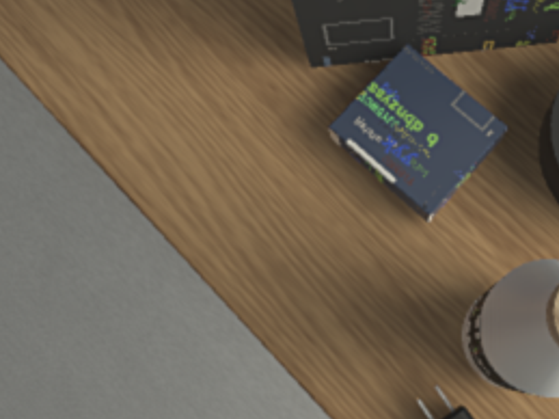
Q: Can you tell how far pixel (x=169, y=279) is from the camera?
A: 1359 mm
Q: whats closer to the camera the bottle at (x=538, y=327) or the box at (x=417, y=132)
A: The bottle
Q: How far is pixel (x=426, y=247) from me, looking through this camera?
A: 534 mm
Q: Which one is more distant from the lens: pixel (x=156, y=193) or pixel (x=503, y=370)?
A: Pixel (x=156, y=193)
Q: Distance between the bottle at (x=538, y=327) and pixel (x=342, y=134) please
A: 223 mm
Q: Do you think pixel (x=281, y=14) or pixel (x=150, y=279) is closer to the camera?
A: Pixel (x=281, y=14)
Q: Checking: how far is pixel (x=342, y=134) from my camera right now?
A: 524 mm
